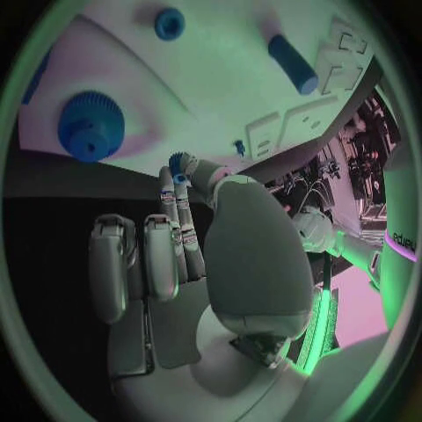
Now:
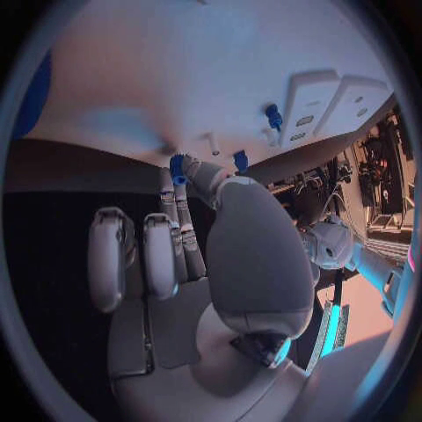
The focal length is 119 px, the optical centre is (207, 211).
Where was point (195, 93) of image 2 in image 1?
[193, 144]
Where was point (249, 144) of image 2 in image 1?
[228, 162]
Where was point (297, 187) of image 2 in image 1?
[287, 187]
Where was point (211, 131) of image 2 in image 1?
[202, 159]
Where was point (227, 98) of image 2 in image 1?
[210, 143]
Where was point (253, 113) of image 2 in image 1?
[227, 147]
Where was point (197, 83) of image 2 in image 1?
[194, 141]
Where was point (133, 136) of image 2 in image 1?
[158, 165]
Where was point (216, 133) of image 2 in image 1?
[206, 160]
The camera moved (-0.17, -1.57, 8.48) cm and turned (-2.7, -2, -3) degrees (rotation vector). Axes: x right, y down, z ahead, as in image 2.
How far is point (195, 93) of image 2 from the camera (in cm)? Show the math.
Match in image 1: (193, 144)
Lens distortion: too large to triangulate
Depth ≈ 6.8 cm
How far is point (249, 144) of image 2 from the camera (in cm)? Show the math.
Match in image 1: (228, 162)
Lens distortion: too large to triangulate
Depth ≈ 15.6 cm
